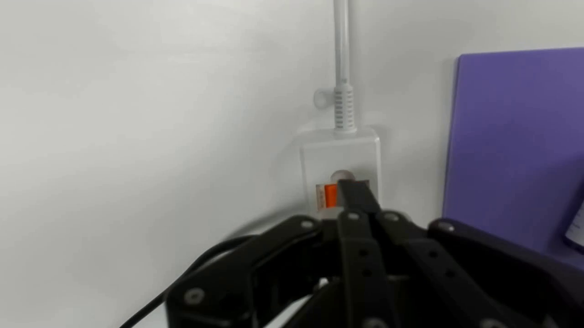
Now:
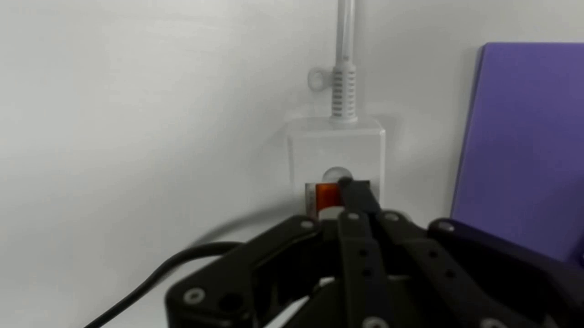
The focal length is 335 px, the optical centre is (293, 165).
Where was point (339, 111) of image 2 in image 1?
[341, 124]
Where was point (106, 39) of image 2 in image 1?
[147, 75]
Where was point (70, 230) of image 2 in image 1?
[119, 235]
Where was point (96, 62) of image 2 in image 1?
[139, 94]
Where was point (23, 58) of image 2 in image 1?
[81, 94]
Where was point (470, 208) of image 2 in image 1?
[460, 198]
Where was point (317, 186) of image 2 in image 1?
[326, 186]
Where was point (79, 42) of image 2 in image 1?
[125, 79]
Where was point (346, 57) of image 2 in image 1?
[344, 79]
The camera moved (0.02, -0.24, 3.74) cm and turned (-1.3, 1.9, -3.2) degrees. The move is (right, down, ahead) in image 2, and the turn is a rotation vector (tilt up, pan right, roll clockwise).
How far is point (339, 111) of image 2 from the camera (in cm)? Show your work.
Same point in image 1: (341, 124)
Lens distortion: small
Corrected for the turn = (341, 124) rotated by (1.3, -1.9, 3.2) degrees = (332, 119)
Shift in y = 119 − 111 = 8 px, too small to triangulate
Depth by eye ≈ 16.3 cm
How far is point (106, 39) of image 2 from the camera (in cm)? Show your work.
Same point in image 1: (147, 75)
Lens distortion: small
Corrected for the turn = (147, 75) rotated by (1.3, -1.9, 3.2) degrees = (138, 57)
Shift in x = 138 − 106 = 32 px
Pixels from centre = 138 − 293 = -155 px
Depth = (focal length × move right − pixels from centre × move ahead) / shift = (335 × 0.02 − (-155) × 3.74) / 32 = (6.7 − (-579.7)) / 32 = 586.4 / 32 = 18.3 cm
